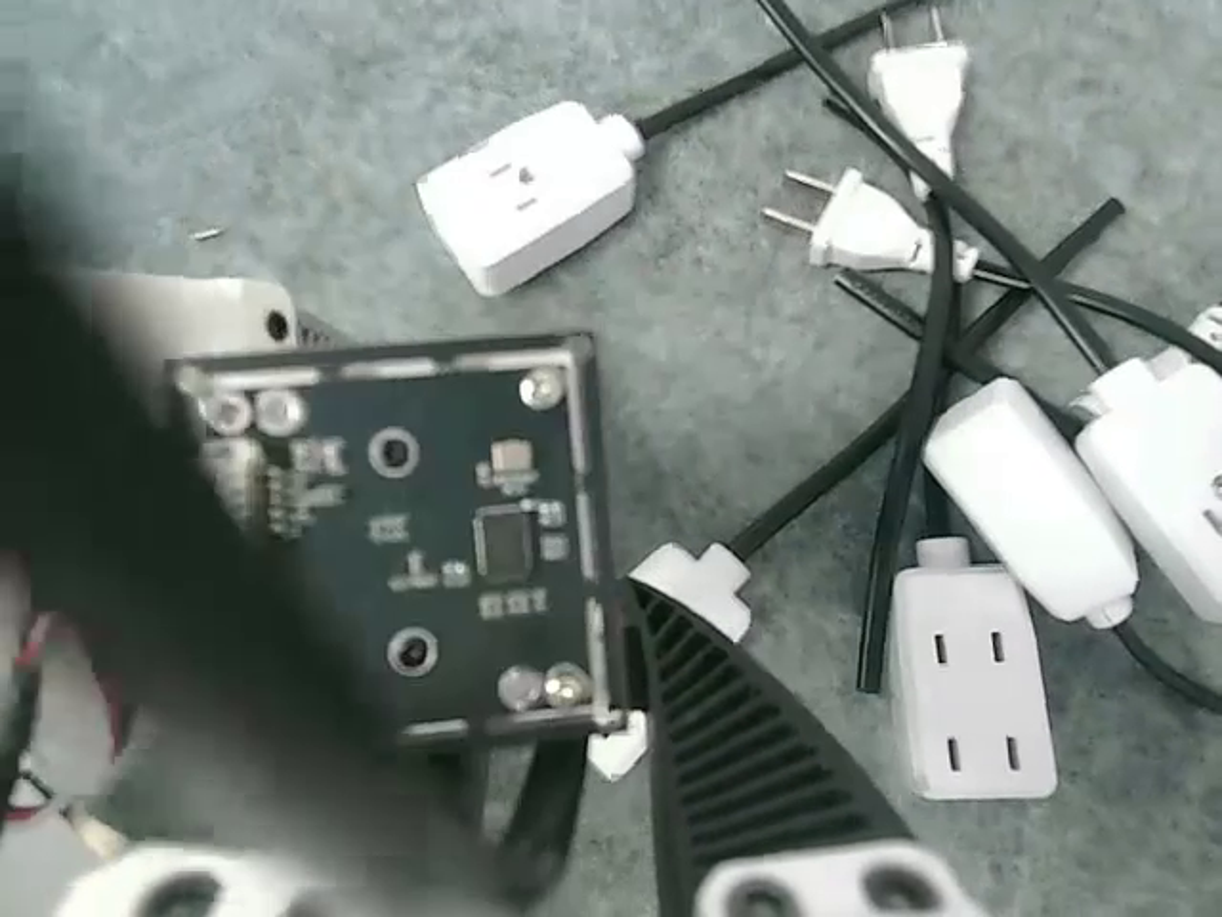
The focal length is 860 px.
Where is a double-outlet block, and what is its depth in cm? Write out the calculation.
Location: (974, 677)
Edge pixels: (943, 539), (983, 800)
Size in pixels = √((983 - 943)² + (800 - 539)²) = 264 px
True size ≈ 5.6 cm
Distance from the camera = focal length · true size / size in pixels = 860 · 5.6 / 264 = 18.2 cm
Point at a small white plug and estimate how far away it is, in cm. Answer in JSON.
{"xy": [688, 579], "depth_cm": 19.8}
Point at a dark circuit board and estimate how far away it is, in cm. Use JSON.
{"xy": [411, 537], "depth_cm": 10.0}
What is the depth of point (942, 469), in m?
0.185
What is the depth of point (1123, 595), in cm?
17.9
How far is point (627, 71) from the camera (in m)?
0.241
